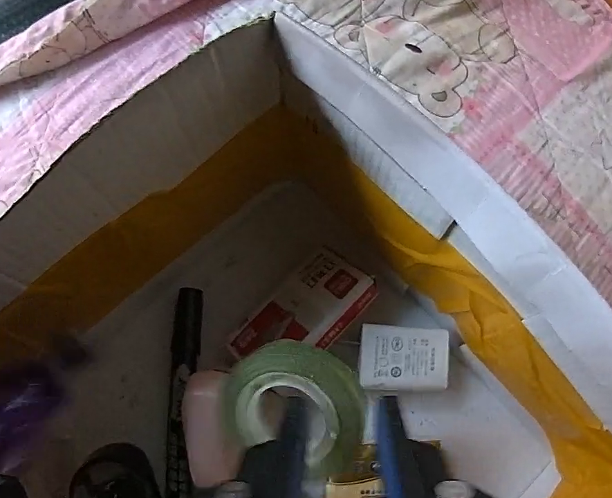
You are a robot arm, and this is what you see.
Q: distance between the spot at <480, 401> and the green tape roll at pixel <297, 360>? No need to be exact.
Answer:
13 cm
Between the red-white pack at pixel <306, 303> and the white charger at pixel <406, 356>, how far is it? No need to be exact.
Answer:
5 cm
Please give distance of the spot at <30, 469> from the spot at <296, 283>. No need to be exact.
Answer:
20 cm
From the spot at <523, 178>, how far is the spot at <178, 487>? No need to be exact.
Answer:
27 cm
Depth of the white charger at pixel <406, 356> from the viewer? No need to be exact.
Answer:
19 cm
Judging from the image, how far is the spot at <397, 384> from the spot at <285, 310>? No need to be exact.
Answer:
6 cm
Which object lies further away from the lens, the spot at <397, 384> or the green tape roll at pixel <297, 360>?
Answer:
the spot at <397, 384>
